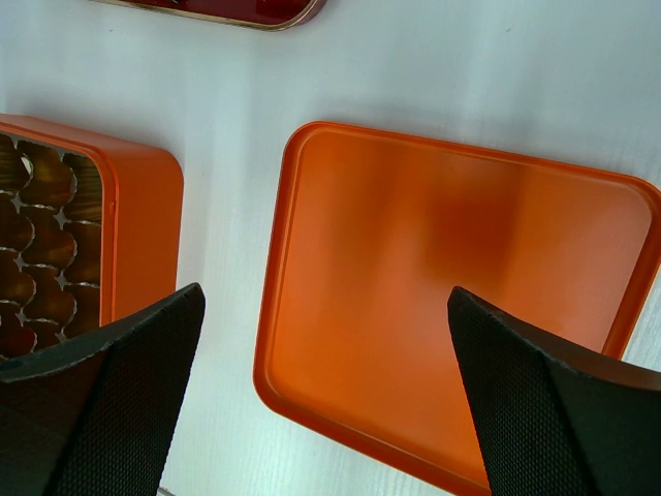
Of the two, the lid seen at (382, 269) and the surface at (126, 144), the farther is the surface at (126, 144).
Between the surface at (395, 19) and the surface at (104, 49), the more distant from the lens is the surface at (104, 49).
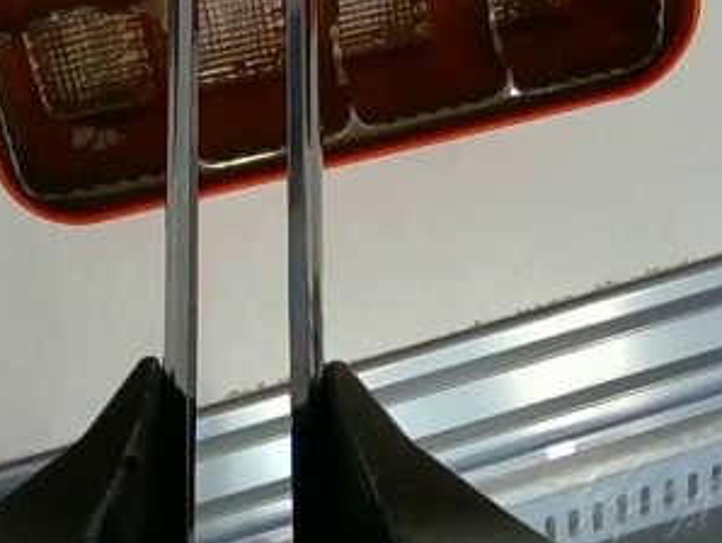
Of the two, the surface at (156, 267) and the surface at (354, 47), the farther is the surface at (156, 267).
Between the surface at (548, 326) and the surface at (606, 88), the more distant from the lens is the surface at (548, 326).
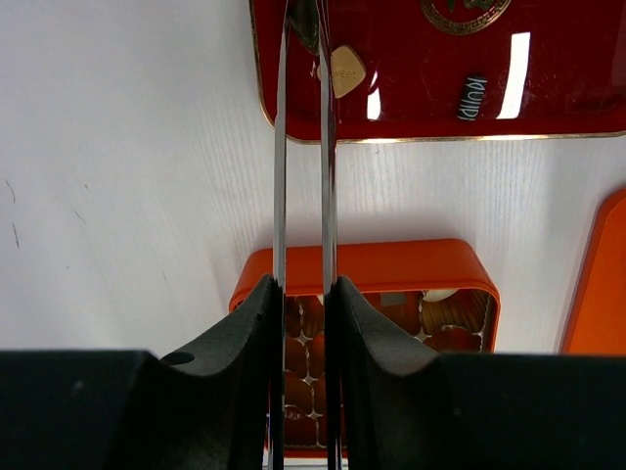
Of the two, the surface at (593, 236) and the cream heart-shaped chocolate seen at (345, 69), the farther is the surface at (593, 236).
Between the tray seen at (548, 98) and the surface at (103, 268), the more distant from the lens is the surface at (103, 268).
